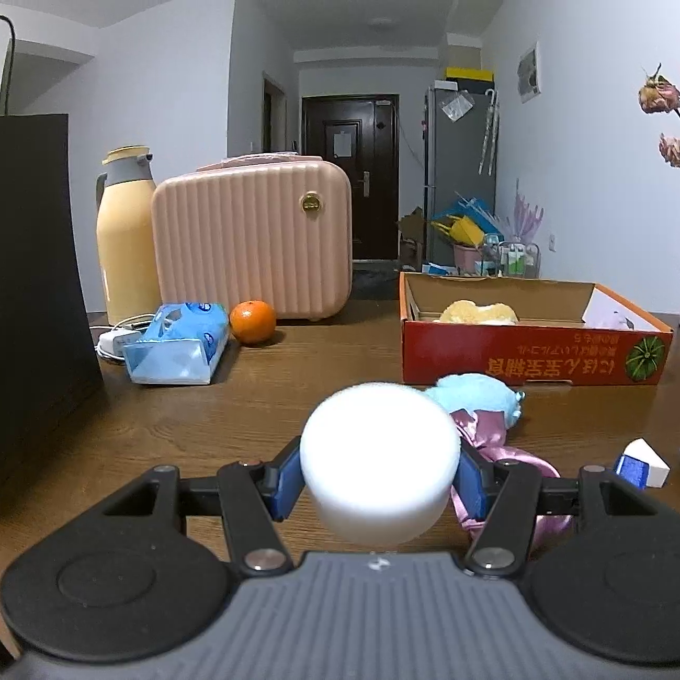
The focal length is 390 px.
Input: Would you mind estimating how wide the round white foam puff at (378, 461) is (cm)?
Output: The round white foam puff at (378, 461): about 5.1cm.
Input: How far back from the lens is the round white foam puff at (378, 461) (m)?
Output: It's about 0.120m away.
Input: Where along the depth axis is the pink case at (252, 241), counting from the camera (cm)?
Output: Around 51.9cm.
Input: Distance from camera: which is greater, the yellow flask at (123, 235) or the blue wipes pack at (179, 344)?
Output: The yellow flask is more distant.
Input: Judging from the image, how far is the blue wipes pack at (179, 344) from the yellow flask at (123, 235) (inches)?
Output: Approximately 12.0in.
